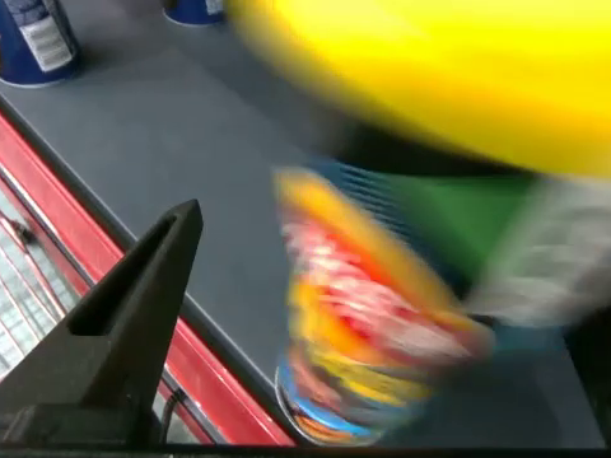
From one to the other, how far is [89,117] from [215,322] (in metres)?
0.190

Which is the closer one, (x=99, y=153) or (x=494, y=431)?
(x=494, y=431)

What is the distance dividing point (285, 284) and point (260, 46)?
0.241 m

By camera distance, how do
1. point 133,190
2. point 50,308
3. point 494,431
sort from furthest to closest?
point 50,308
point 133,190
point 494,431

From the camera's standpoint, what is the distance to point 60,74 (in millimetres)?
330

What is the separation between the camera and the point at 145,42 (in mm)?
369

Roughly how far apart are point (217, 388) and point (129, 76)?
25.7 cm

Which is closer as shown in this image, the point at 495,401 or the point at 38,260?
the point at 495,401

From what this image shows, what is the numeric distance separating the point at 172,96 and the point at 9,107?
11.4 cm

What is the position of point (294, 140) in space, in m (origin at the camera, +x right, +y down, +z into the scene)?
(-0.007, -0.065, 0.310)

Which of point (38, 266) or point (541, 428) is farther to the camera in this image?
point (38, 266)

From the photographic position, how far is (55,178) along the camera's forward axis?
0.942ft

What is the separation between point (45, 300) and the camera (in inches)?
47.03

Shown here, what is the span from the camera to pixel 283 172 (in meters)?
0.291

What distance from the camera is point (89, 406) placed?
6.5 centimetres

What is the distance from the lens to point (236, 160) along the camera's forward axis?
0.295 m

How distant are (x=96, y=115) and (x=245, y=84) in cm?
11.3

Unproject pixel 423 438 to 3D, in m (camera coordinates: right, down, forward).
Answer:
(0.057, 0.101, 0.198)

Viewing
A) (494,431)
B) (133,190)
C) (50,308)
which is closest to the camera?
(494,431)

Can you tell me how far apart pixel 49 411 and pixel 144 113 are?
290 millimetres

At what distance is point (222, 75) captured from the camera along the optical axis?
0.350 meters

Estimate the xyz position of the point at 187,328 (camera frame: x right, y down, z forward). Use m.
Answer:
(-0.061, 0.052, 0.222)

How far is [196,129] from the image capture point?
0.310 m
